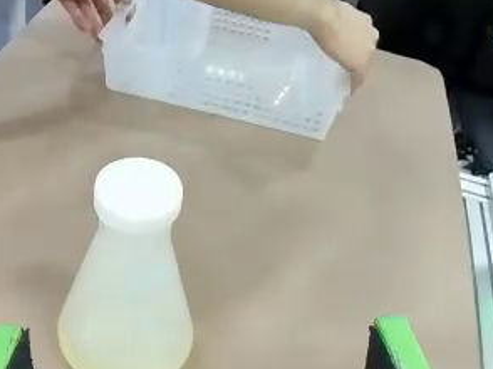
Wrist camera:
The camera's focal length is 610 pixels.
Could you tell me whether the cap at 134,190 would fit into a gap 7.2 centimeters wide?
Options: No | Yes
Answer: Yes
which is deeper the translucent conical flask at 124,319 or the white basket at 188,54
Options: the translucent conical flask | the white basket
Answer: the white basket
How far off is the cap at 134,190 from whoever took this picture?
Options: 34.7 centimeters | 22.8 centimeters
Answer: 34.7 centimeters
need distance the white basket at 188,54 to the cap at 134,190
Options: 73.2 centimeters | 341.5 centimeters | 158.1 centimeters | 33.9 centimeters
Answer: 33.9 centimeters
